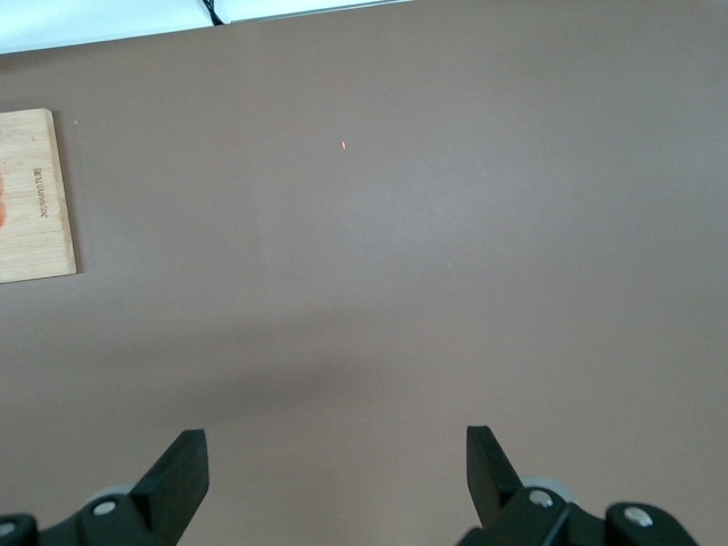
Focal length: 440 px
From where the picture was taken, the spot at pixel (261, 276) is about 25.4 in away.
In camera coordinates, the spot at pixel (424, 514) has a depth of 26.1 in.
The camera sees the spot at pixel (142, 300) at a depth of 25.5 in.
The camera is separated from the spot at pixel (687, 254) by 25.3 in.
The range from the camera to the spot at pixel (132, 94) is 25.0 in.
